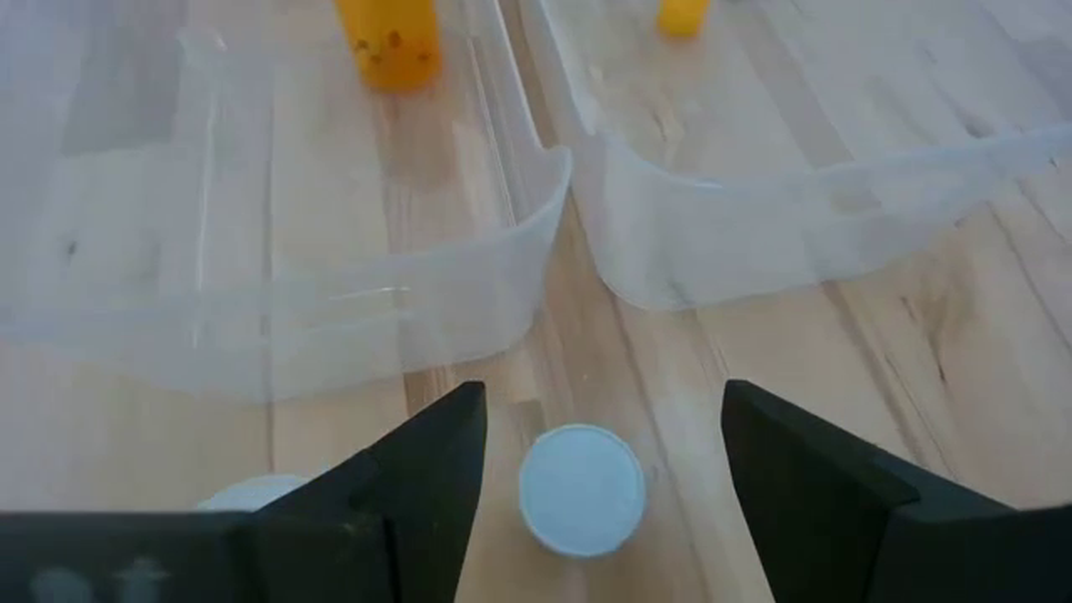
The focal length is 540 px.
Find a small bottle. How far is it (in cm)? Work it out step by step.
Position in the image: (392, 25)
Endpoints: (350, 46), (439, 46)
Size in the image = 439 − 350 = 89 px
True size ≈ 3.7 cm
Depth = focal length × true size / size in the image = 540 × 3.7 / 89 = 22.4 cm
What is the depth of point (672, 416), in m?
0.178
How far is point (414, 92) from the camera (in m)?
0.243
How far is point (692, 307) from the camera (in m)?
0.196
